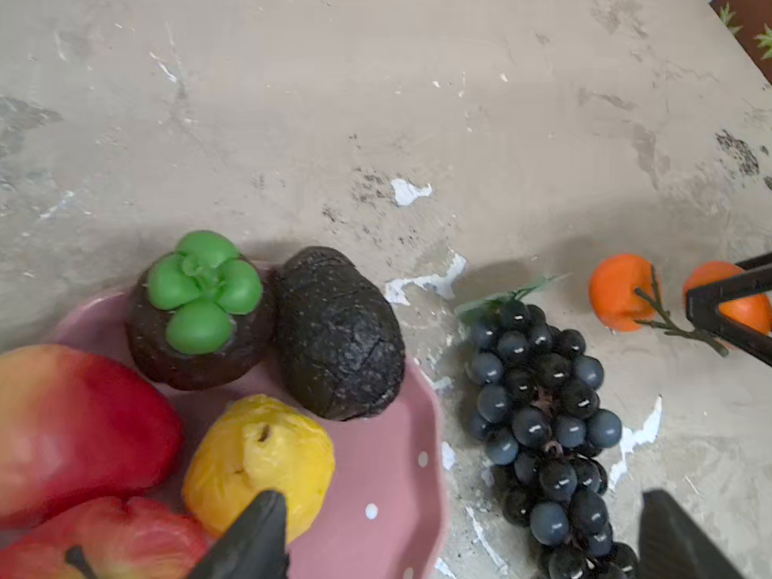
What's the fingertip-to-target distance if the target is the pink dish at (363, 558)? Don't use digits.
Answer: one hundred eighty millimetres
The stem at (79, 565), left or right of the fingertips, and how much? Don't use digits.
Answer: one hundred ten millimetres left
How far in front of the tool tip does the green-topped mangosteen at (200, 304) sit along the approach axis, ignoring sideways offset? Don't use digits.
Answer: one hundred fourteen millimetres
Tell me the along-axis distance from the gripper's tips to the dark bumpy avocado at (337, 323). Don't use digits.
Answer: one hundred twenty-six millimetres
